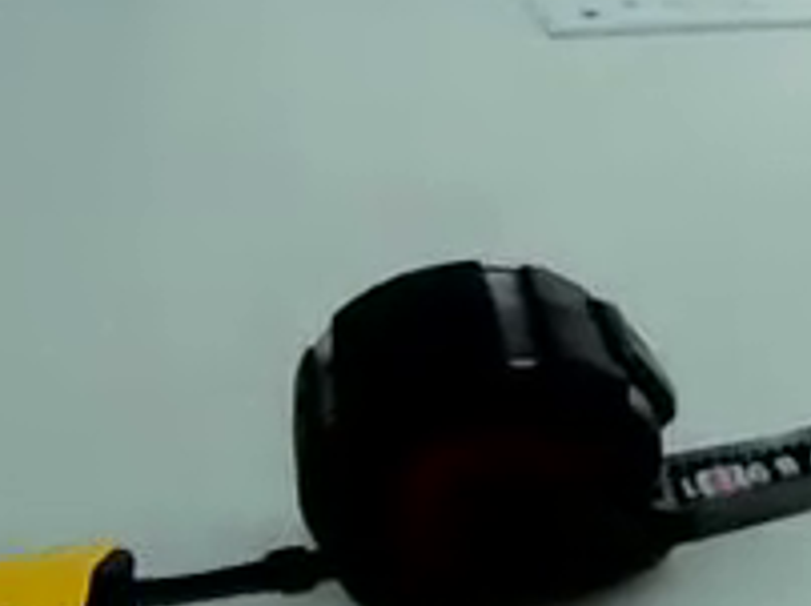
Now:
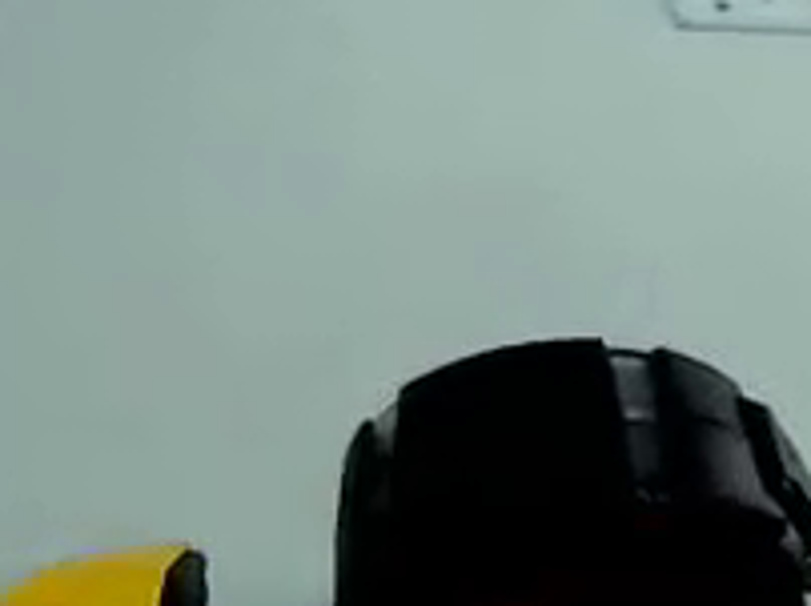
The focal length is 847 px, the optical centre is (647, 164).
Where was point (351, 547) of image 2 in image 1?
[306, 458]
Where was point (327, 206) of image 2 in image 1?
[255, 217]
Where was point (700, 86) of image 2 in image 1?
[573, 86]
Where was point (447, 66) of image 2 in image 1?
[348, 89]
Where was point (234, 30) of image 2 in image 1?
[155, 75]
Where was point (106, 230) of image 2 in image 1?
[65, 257]
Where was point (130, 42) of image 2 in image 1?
[62, 94]
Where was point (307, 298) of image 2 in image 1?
[247, 293]
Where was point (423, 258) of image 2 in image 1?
[342, 251]
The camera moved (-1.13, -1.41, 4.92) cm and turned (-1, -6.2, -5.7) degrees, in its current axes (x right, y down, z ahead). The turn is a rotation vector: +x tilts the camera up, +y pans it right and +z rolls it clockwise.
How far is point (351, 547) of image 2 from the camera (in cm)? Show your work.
Same point in image 1: (306, 458)
Lens distortion: too large to triangulate
Estimated depth ≈ 12.7 cm
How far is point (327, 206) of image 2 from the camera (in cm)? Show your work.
Same point in image 1: (255, 217)
Lens distortion: too large to triangulate
Estimated depth ≈ 29.9 cm
